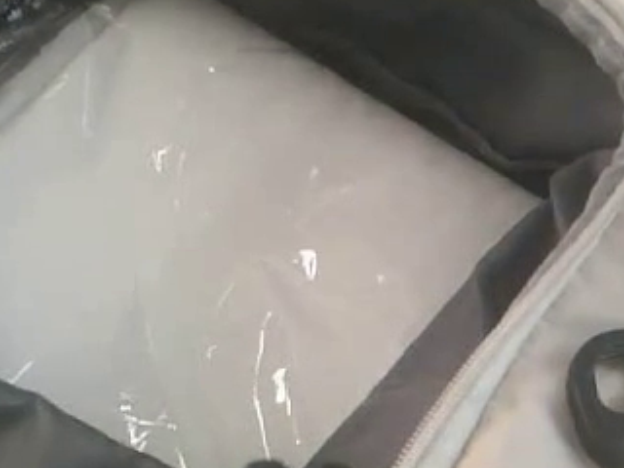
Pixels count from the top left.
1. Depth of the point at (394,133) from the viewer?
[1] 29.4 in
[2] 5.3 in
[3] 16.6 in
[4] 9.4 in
3
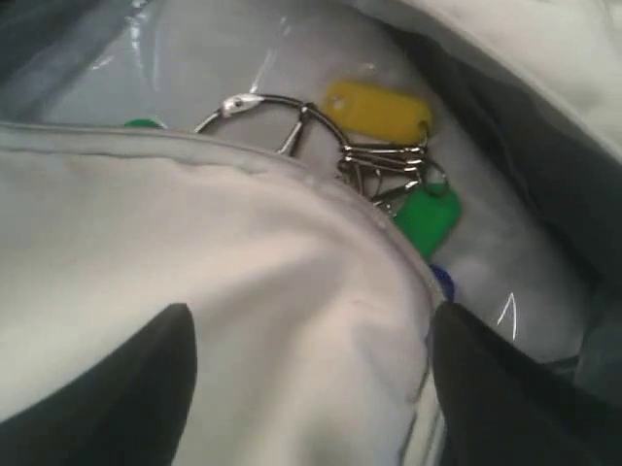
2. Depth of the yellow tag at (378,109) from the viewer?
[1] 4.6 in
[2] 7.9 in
2
